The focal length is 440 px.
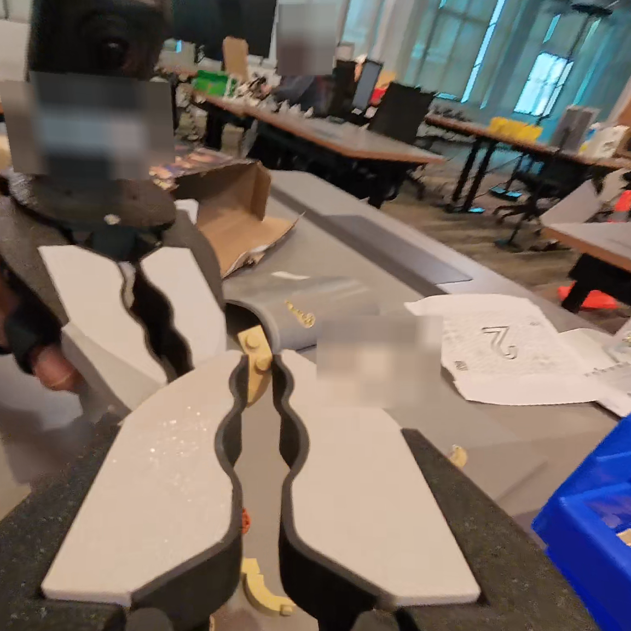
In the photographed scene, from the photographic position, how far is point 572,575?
0.751 ft

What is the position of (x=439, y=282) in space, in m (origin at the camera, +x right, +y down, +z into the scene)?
(0.159, -0.038, 0.620)

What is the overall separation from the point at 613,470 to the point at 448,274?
0.45 metres

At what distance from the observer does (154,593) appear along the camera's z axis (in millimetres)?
56

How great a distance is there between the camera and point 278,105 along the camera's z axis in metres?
3.29

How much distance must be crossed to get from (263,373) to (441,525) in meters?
0.08

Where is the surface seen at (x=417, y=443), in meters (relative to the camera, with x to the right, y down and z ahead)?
(0.021, 0.027, 0.093)

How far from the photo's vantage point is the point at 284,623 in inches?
7.11

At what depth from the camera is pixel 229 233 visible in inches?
23.36

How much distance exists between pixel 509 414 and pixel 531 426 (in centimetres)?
1.8

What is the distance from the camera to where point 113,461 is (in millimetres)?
78

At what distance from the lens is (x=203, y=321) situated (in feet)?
0.59

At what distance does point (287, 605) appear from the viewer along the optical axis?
0.18 m

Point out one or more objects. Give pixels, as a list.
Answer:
- big windows [476,33]

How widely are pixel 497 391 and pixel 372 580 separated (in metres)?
0.37
